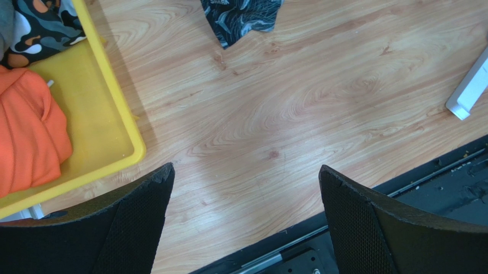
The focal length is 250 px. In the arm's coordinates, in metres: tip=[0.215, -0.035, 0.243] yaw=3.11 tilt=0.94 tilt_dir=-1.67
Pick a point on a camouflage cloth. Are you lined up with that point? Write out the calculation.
Camouflage cloth: pixel (40, 25)
Where the gripper would land if lowered vertically: (234, 161)
Error right in the picture: about -0.253 m
Error up in the picture: about 0.173 m
Picture right, in the arm's axes = (cos(yaw), sin(yaw)) = (cos(3.11), sin(3.11)) = (-1.000, 0.032)
Picture up, in the arm's axes = (-sin(yaw), cos(yaw)) = (-0.032, -1.000)
Move = error right * picture right + error up * picture up = -0.253 * (-1.000, 0.032) + 0.173 * (-0.032, -1.000) = (0.247, -0.181) m
Target = tip + move = (0.215, -0.035) + (0.247, -0.181) = (0.462, -0.216) m
Distance to move = sqrt(0.247^2 + (-0.181)^2) = 0.306 m
Lined up (within 0.02 m)? 0.306 >= 0.02, so no
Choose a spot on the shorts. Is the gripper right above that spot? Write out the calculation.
Shorts: pixel (29, 137)
Where the gripper would land if lowered vertically: (234, 161)
Error right in the picture: about -0.255 m
Error up in the picture: about 0.030 m
Picture right, in the arm's axes = (cos(yaw), sin(yaw)) = (cos(3.11), sin(3.11)) = (-1.000, 0.032)
Picture up, in the arm's axes = (-sin(yaw), cos(yaw)) = (-0.032, -1.000)
Move = error right * picture right + error up * picture up = -0.255 * (-1.000, 0.032) + 0.030 * (-0.032, -1.000) = (0.254, -0.038) m
Target = tip + move = (0.215, -0.035) + (0.254, -0.038) = (0.469, -0.073) m
Distance to move = sqrt(0.254^2 + (-0.038)^2) = 0.257 m
Lined up (within 0.02 m)? 0.257 >= 0.02, so no
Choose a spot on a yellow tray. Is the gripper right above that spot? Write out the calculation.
Yellow tray: pixel (94, 114)
Where the gripper would land if lowered vertically: (234, 161)
Error right in the picture: about -0.208 m
Error up in the picture: about 0.068 m
Picture right, in the arm's axes = (cos(yaw), sin(yaw)) = (cos(3.11), sin(3.11)) = (-1.000, 0.032)
Picture up, in the arm's axes = (-sin(yaw), cos(yaw)) = (-0.032, -1.000)
Move = error right * picture right + error up * picture up = -0.208 * (-1.000, 0.032) + 0.068 * (-0.032, -1.000) = (0.206, -0.075) m
Target = tip + move = (0.215, -0.035) + (0.206, -0.075) = (0.421, -0.110) m
Distance to move = sqrt(0.206^2 + (-0.075)^2) = 0.219 m
Lined up (within 0.02 m)? 0.219 >= 0.02, so no
